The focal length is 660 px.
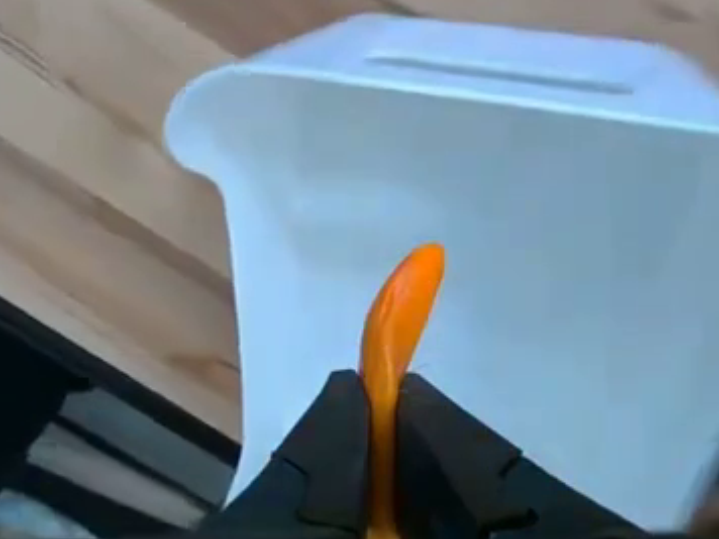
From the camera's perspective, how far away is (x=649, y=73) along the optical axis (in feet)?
0.508

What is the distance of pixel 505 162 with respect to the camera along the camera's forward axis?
211mm

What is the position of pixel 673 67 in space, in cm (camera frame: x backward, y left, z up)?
(-16.9, -7.8, 5.0)

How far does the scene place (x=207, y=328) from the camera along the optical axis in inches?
11.48

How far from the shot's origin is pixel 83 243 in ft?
0.926

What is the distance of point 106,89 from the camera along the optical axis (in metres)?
0.237

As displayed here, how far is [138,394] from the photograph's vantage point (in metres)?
0.332

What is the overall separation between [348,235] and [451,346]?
0.060 meters

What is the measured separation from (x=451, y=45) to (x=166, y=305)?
0.565 ft

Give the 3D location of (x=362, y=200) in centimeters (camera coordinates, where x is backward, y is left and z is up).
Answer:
(-23.0, -0.1, 2.4)

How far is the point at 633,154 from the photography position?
0.200 metres

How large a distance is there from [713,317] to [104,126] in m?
0.227

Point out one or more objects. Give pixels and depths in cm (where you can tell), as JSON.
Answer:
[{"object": "white tub", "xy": [518, 271], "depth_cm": 23.1}, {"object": "thin orange stick", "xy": [400, 319]}]

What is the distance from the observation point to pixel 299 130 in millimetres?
222

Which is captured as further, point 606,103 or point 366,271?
point 366,271

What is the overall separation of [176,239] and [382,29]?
0.123 meters

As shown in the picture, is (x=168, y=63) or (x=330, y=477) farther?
(x=168, y=63)

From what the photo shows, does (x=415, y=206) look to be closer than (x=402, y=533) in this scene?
No
